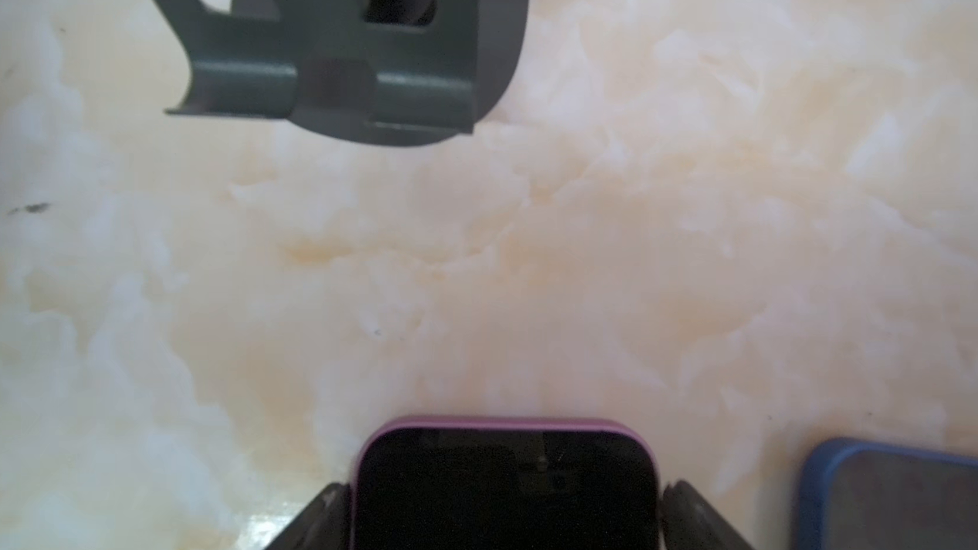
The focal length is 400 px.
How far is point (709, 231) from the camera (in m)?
0.111
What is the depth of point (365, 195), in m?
0.107
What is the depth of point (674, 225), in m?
0.111
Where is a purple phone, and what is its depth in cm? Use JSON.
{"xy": [507, 513], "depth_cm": 9.3}
